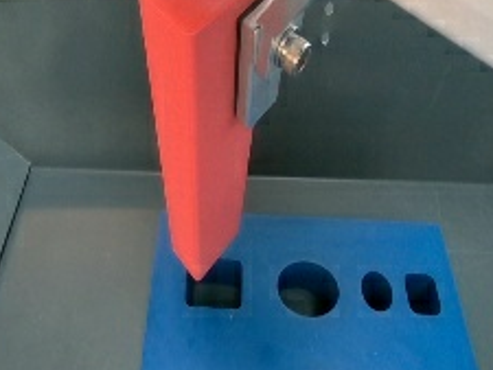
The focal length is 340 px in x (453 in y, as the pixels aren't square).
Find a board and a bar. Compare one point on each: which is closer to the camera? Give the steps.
Board: at (255, 333), depth ≈ 24.4 cm
Bar: at (198, 106), depth ≈ 12.6 cm
Compare the depths: 12.6 < 24.4
Closer: bar
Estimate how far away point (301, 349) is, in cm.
23.9
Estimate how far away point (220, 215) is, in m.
0.190
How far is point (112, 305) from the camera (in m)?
0.306
